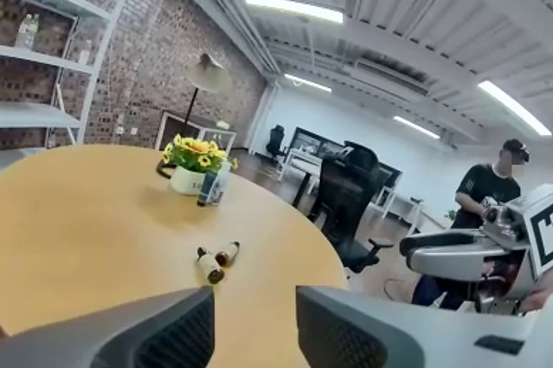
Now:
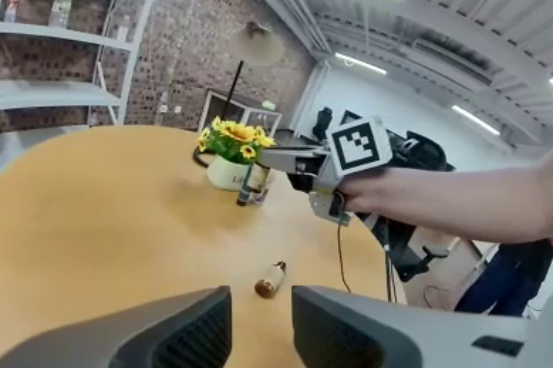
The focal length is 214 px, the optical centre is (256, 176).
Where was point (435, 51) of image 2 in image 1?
[375, 69]
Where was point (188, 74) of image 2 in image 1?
[144, 96]
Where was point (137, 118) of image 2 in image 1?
[93, 140]
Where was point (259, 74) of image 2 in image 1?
[213, 95]
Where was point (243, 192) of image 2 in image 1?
[202, 195]
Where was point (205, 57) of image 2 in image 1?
[161, 80]
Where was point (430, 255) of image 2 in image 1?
[376, 246]
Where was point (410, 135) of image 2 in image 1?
[347, 144]
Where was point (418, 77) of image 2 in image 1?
[361, 93]
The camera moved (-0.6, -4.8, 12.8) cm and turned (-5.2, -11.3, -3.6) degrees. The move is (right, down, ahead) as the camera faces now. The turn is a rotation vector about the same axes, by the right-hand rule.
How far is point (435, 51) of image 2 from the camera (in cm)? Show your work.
Same point in image 1: (375, 69)
Lens distortion: too large to triangulate
Estimated depth ≈ 256.4 cm
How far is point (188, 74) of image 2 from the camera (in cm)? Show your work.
Same point in image 1: (144, 96)
Lens distortion: too large to triangulate
Estimated depth ≈ 263.2 cm
